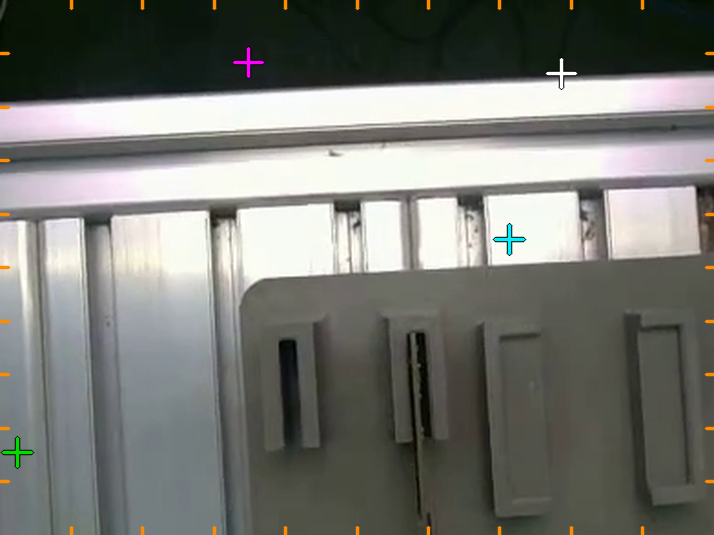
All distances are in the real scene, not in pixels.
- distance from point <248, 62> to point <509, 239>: 92 centimetres.
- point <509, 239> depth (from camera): 23 centimetres.
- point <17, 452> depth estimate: 23 centimetres.
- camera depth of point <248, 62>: 108 centimetres.
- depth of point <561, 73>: 108 centimetres.
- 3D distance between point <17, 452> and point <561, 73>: 101 centimetres.
